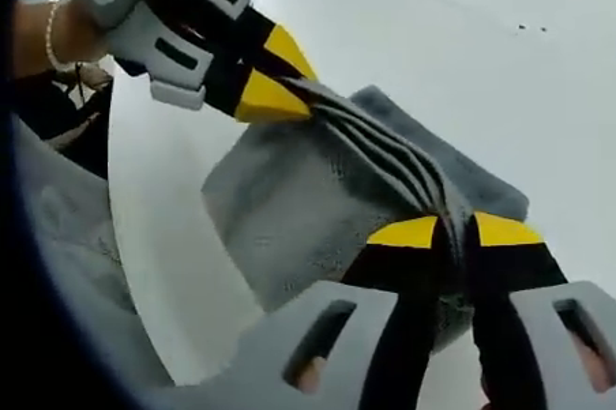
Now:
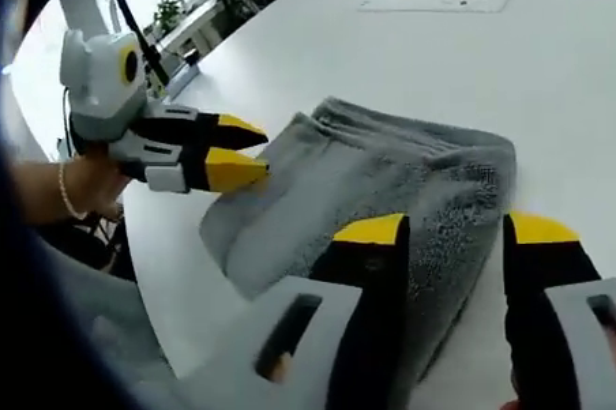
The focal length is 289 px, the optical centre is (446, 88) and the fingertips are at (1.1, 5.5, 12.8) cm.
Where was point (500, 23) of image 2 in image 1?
[541, 63]
